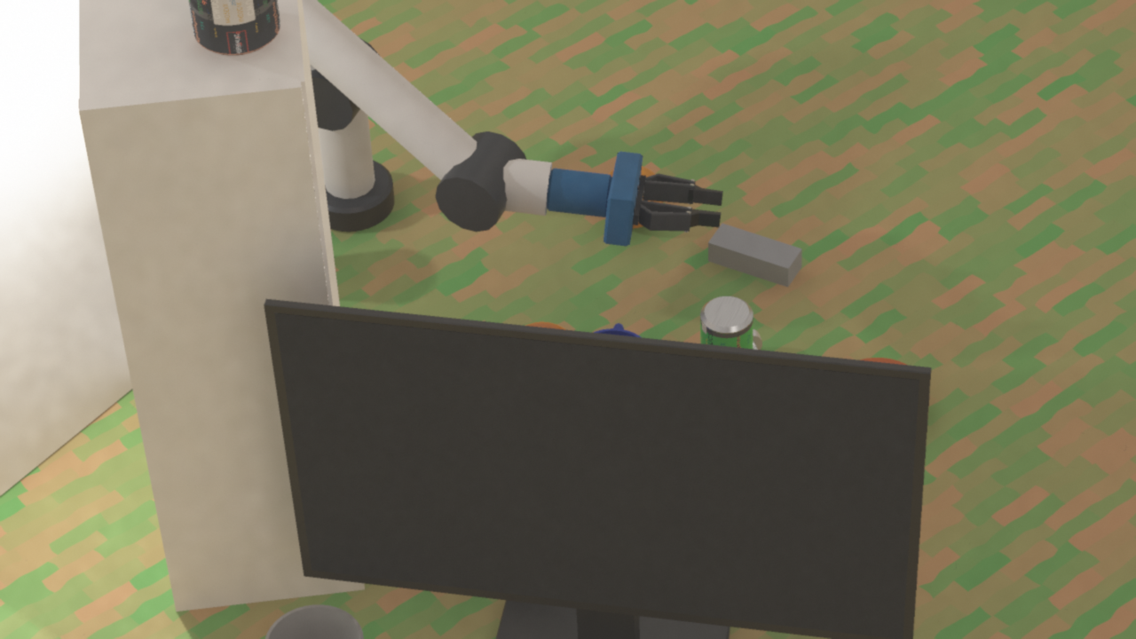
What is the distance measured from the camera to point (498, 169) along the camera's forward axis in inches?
121.58

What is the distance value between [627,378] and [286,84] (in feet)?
1.257

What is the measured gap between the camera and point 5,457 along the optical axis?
300.8cm

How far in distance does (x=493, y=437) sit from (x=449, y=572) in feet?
0.647

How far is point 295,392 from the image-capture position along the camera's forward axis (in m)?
2.646

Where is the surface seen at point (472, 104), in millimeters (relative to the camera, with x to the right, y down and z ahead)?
(-110, -249, 3453)

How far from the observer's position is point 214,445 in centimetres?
276.1

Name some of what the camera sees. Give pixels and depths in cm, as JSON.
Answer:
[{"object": "block", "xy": [754, 255], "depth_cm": 321.0}]

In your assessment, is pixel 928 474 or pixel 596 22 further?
pixel 596 22

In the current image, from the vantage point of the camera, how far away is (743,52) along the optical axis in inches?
137.93

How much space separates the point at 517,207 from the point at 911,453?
0.687 metres

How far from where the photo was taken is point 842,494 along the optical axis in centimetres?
260.7

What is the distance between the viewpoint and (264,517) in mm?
2836

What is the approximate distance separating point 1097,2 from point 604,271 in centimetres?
73.9

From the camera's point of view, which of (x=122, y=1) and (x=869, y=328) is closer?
(x=122, y=1)

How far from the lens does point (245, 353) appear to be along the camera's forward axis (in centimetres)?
268.5

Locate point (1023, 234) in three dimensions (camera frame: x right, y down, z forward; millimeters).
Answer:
(497, -93, 3258)

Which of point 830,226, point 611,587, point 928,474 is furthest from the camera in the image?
point 830,226
